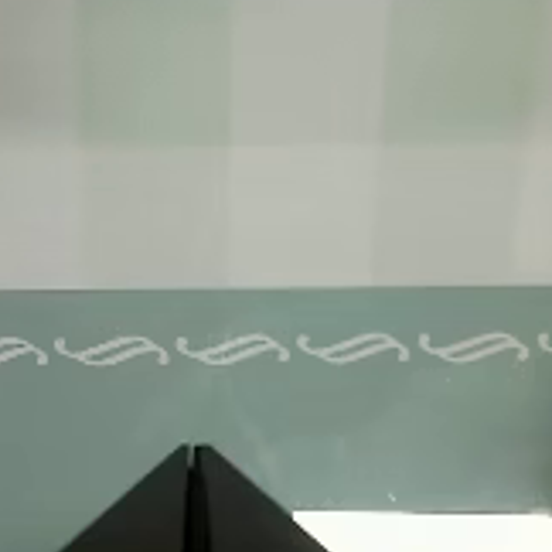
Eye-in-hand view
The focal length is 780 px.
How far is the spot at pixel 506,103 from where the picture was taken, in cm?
24.2
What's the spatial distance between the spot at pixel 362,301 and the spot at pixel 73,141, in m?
0.103
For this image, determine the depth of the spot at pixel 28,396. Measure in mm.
248
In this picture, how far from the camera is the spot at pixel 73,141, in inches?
9.0
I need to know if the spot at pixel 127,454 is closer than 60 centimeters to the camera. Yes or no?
Yes.
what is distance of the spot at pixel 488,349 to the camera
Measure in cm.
26.3
